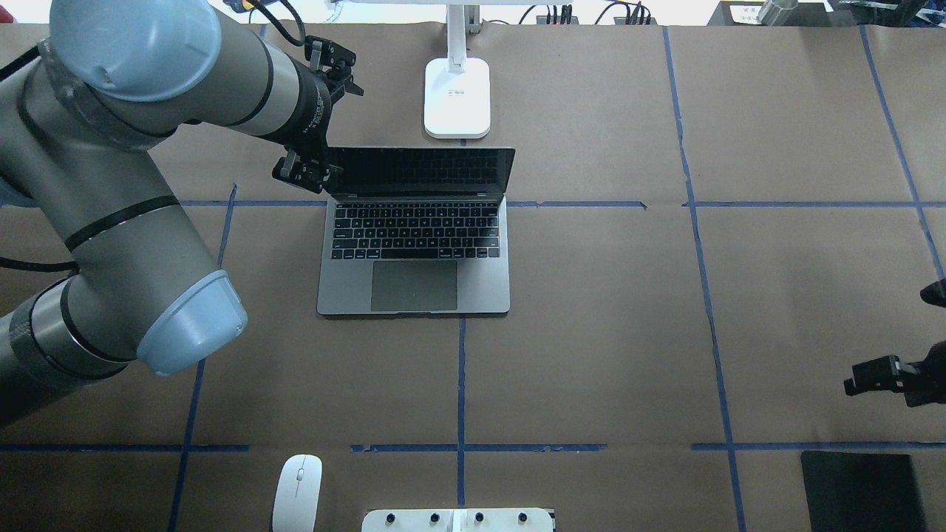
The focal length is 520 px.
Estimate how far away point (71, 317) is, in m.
0.35
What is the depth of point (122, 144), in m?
0.34
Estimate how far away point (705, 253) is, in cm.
86.6
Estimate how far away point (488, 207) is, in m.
0.89
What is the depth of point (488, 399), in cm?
78.4
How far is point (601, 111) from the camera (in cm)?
97.1
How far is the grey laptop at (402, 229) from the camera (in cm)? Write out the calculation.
Endpoints: (402, 145), (402, 313)
Real size ≈ 29.5 cm
Apparent size = 313 - 145 = 168 px
Depth = focal length × real size / apparent size = 520 × 29.5 / 168 = 91.3 cm
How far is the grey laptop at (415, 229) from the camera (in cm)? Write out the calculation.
Endpoints: (323, 229), (507, 229)
Real size ≈ 31.0 cm
Apparent size = 507 - 323 = 184 px
Depth = focal length × real size / apparent size = 520 × 31.0 / 184 = 87.6 cm
